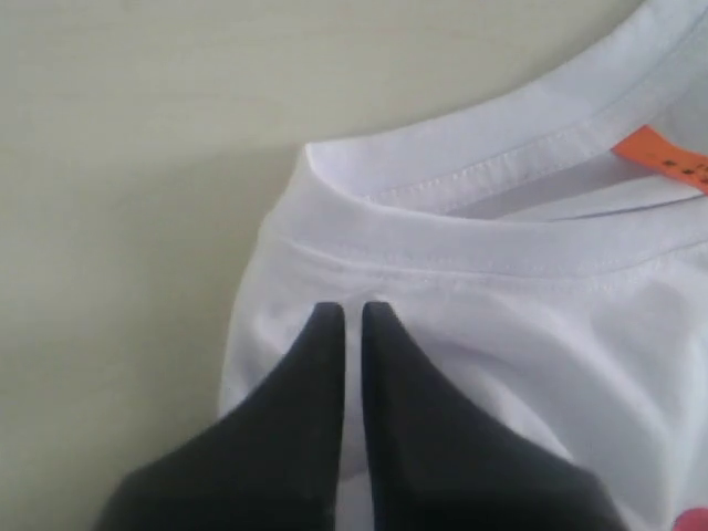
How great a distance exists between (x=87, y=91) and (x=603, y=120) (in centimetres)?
14.0

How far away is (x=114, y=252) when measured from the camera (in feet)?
0.458

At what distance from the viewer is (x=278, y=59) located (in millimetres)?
145

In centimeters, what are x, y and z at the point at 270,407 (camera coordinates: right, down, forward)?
(-1.2, 2.4, 8.0)

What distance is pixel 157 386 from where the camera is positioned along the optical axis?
14.4cm

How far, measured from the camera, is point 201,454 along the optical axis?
66mm

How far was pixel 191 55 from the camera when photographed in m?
0.141

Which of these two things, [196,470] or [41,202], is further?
[41,202]

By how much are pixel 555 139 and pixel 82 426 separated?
0.490 feet

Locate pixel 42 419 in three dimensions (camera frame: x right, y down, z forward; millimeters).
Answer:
(-79, 46, 140)

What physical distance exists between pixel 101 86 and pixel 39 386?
0.254ft

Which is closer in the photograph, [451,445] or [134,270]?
[451,445]

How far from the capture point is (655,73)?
16.0cm

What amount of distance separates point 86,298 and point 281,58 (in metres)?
0.080

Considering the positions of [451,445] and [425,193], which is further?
[425,193]

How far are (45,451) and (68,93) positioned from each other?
3.59 inches

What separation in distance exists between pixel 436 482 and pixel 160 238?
0.104 metres

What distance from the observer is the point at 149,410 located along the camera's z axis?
0.472 ft

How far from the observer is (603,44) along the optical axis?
0.157 m

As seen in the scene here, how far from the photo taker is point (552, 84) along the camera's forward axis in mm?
156

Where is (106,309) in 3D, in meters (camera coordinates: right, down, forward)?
(-0.063, 0.017, 0.140)
